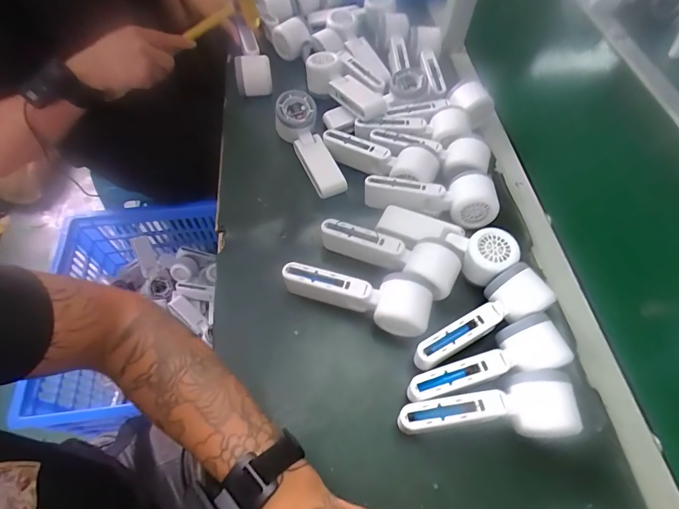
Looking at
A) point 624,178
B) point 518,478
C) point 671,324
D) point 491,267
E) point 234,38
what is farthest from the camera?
point 671,324

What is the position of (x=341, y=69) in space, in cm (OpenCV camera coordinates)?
(0.2, -28.0, 57.7)

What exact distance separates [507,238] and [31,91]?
60.4cm

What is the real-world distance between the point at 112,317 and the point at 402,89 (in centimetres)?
47.7

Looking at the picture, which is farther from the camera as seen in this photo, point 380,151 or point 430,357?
point 380,151

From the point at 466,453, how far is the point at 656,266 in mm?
1170

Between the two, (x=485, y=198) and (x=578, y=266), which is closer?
(x=485, y=198)

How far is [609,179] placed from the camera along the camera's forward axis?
108.7cm

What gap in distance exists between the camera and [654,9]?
29.69 inches

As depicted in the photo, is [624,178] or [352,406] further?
[624,178]

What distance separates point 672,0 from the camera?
74.5cm

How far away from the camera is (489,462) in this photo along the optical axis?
36.6cm

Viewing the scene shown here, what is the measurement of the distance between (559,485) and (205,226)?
836mm

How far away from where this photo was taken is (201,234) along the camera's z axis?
0.967m

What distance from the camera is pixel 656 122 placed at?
100.5 cm

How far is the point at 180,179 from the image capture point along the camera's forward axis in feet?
2.946

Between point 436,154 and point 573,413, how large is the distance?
0.336m

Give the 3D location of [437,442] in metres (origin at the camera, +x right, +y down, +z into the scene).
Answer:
(0.097, 0.185, 0.377)

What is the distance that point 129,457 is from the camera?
0.475 m

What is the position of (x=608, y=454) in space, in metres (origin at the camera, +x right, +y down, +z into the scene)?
(0.262, 0.195, 0.373)

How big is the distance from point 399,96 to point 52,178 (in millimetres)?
1219

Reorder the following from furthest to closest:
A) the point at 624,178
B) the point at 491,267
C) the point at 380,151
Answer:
the point at 624,178 → the point at 380,151 → the point at 491,267

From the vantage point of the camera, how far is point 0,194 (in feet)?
4.068
